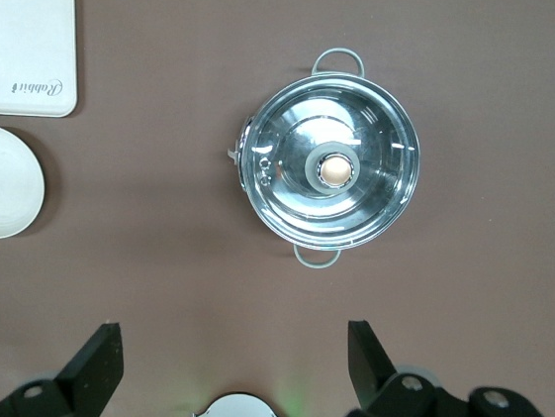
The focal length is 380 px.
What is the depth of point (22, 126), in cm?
65.3
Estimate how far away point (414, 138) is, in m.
0.513
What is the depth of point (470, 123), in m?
0.634
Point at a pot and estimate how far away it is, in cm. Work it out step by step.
Pixel: (329, 172)
Endpoints: (263, 220), (398, 103)
Apparent size = sqrt((398 - 263)^2 + (220 - 103)^2) = 179 px
Actual size ≈ 24.1 cm
Distance = focal length * actual size / apparent size = 380 * 24.1 / 179 = 51.2 cm
